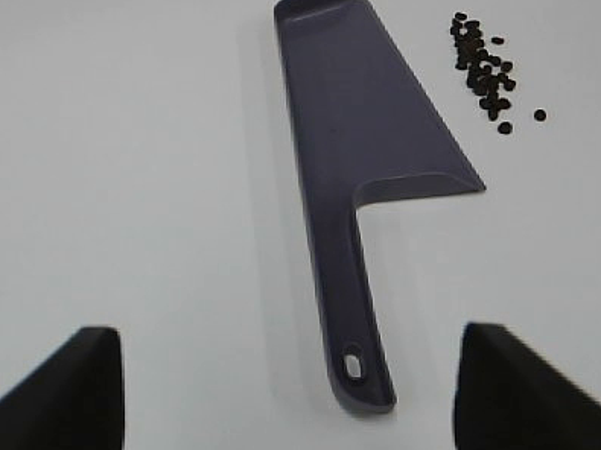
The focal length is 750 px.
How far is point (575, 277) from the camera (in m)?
0.43
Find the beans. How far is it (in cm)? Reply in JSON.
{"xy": [484, 70], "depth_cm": 54.2}
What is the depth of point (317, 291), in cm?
41.5
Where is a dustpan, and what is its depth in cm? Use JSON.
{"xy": [359, 108], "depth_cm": 51.0}
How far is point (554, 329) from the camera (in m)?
0.41
